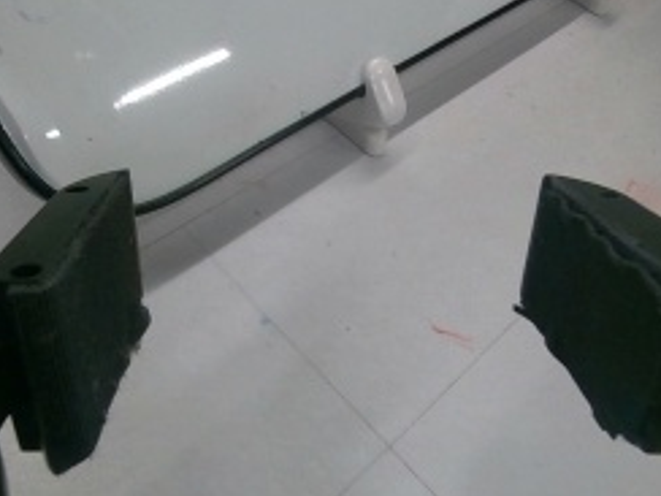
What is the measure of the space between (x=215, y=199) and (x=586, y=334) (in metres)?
0.13

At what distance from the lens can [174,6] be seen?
0.15m

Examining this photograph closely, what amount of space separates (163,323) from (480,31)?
0.679 feet

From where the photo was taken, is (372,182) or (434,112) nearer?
(372,182)

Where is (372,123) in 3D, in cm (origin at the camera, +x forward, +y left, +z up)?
(20.8, -1.4, 4.3)

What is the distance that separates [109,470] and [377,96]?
13.9 centimetres

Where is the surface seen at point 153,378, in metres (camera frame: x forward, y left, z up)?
(0.157, 0.049, -0.036)

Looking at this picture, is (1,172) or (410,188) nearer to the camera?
(1,172)

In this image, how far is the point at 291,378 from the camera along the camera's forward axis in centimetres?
16.5

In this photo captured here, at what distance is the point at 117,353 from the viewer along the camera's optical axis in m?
0.09

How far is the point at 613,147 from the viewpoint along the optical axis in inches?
9.89

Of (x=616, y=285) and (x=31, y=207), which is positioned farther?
(x=31, y=207)

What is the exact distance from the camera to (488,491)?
156 millimetres

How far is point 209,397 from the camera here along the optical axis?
157 millimetres

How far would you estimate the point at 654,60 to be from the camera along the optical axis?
11.65 inches

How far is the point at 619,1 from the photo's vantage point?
323mm

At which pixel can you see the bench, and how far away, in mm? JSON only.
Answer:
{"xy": [453, 337], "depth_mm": 182}

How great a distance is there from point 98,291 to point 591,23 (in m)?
0.30
